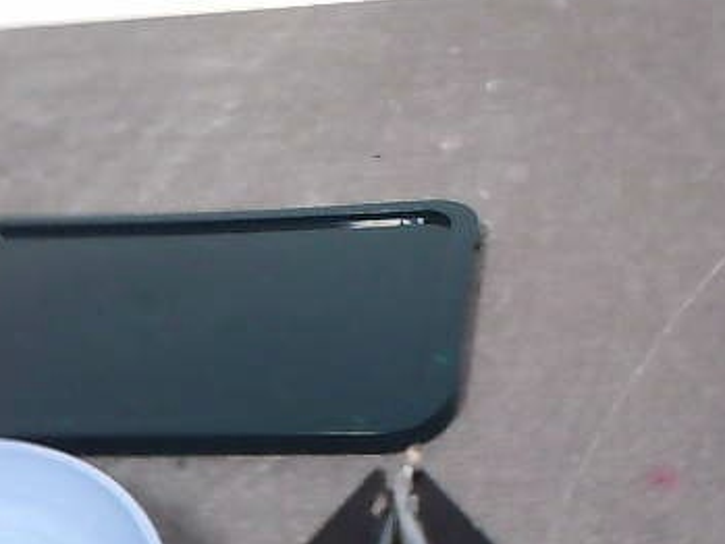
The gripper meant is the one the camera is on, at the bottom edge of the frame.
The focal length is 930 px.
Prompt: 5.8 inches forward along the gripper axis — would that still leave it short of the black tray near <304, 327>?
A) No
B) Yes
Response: B) Yes

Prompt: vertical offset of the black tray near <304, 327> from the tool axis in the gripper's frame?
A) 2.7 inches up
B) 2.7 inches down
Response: B) 2.7 inches down

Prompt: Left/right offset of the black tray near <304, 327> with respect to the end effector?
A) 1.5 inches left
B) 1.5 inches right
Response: A) 1.5 inches left

